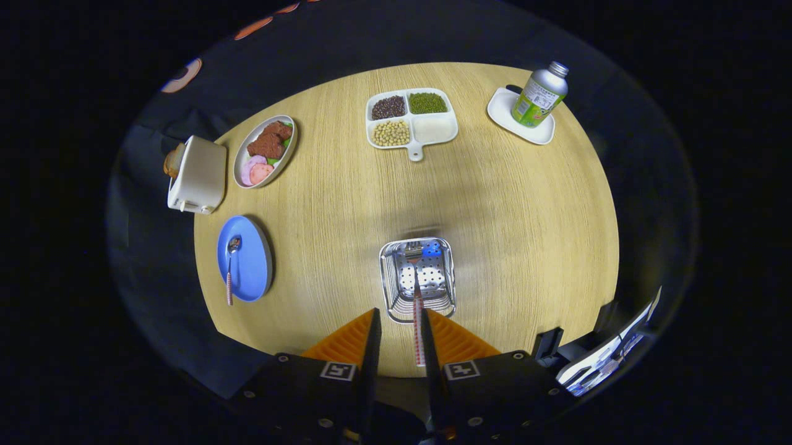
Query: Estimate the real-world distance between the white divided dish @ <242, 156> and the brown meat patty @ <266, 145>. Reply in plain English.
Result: The segment joining the white divided dish @ <242, 156> and the brown meat patty @ <266, 145> has a length of 0.112 m.
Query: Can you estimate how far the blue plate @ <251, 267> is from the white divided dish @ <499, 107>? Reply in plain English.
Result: The straight-line distance between the white divided dish @ <499, 107> and the blue plate @ <251, 267> is 0.619 m.
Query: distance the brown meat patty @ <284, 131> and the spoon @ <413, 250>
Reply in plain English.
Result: The real-world distance between the brown meat patty @ <284, 131> and the spoon @ <413, 250> is approximately 0.389 m.
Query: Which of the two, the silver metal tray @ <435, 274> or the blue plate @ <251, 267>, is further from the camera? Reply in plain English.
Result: Measured from the camera, the farther of the silver metal tray @ <435, 274> and the blue plate @ <251, 267> is the blue plate.
